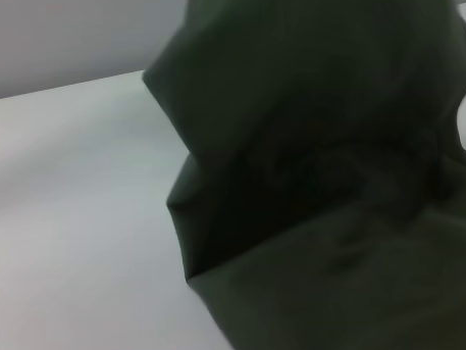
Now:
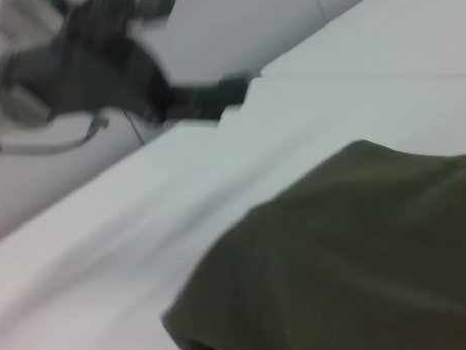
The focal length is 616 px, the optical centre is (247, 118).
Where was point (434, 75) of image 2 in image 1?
out of view
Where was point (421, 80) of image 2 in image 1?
out of view
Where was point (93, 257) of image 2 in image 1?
[163, 147]
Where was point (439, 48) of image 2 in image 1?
out of view
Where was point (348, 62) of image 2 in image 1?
out of view
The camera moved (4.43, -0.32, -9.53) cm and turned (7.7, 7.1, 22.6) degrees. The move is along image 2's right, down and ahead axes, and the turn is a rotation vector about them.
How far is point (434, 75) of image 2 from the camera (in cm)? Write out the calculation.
Match in image 1: out of view, so can't triangulate
Depth ≈ 63.7 cm
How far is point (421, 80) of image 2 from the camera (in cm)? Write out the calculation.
Match in image 1: out of view, so can't triangulate
Depth ≈ 64.0 cm
